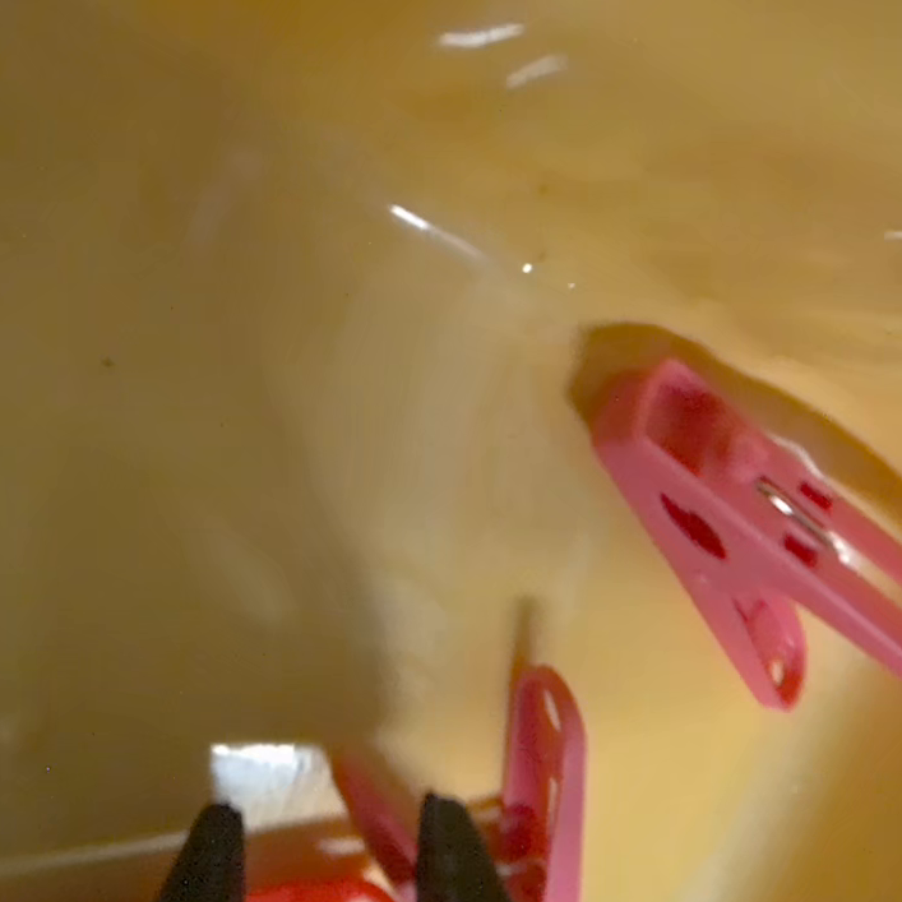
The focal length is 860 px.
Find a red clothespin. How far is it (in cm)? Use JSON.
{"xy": [762, 537], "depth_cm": 9.5}
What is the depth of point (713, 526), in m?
0.10
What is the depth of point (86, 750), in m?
0.09
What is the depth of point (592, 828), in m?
0.12
